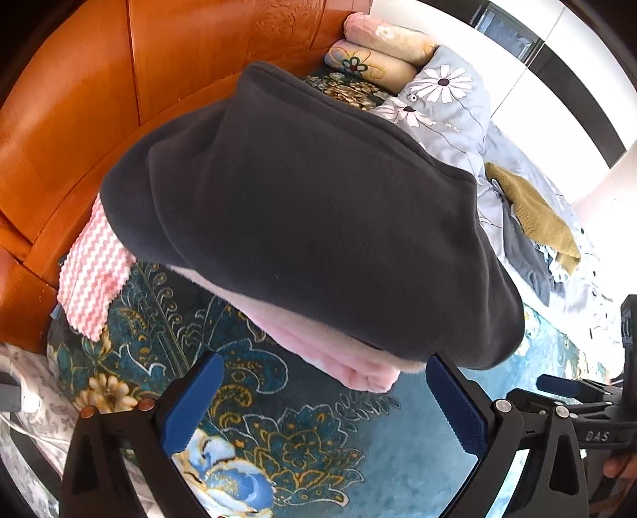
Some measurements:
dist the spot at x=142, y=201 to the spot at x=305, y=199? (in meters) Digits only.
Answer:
0.120
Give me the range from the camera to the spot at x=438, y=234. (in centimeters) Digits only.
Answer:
18.0
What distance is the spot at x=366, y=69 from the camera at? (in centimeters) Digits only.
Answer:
63.5
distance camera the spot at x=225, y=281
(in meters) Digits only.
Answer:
0.150
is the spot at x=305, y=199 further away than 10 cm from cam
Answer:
yes
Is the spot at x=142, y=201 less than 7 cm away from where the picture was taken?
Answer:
no
